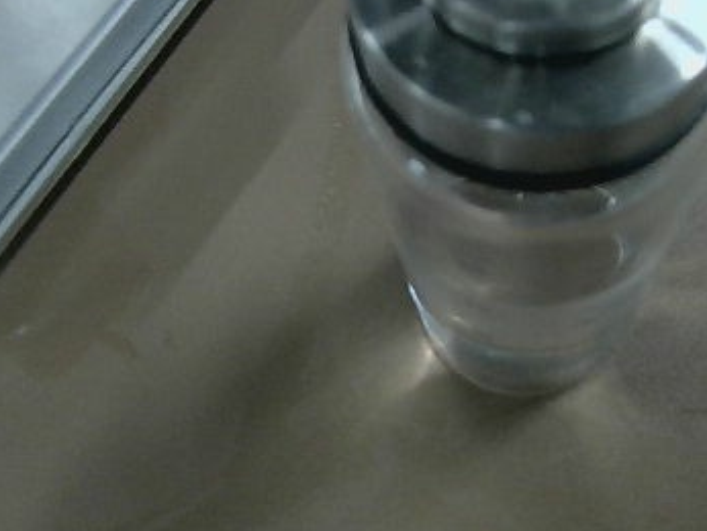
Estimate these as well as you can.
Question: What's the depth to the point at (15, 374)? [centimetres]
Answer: 28.2 centimetres

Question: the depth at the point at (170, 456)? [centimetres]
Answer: 27.0 centimetres

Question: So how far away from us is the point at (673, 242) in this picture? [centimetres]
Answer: 26.3 centimetres

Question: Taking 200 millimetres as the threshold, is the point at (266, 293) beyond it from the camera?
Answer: yes

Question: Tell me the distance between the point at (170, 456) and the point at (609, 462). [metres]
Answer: 0.119 metres

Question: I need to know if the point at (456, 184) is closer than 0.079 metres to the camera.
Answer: no

